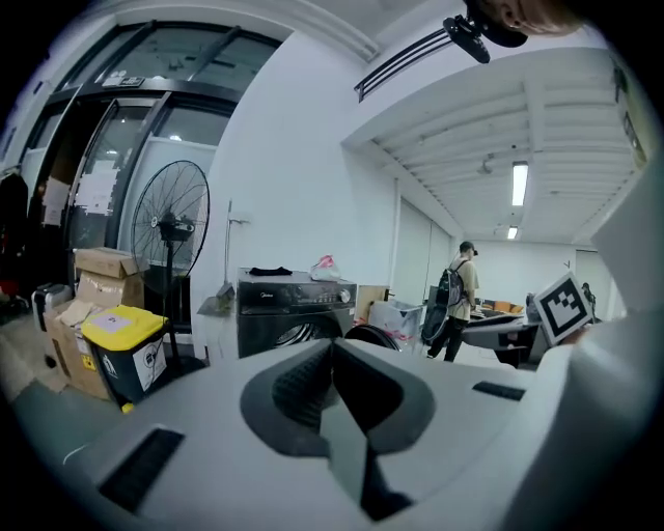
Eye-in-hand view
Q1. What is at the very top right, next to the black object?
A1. It looks like part of a person, with bare skin showing.

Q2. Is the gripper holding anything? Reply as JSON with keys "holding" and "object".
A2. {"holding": false, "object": null}

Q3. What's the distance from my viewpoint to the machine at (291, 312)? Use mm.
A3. 636 mm

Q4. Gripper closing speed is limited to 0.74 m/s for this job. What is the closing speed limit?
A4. The gripper's closing speed limit is 0.74 m/s.

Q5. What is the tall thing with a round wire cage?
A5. A standing fan

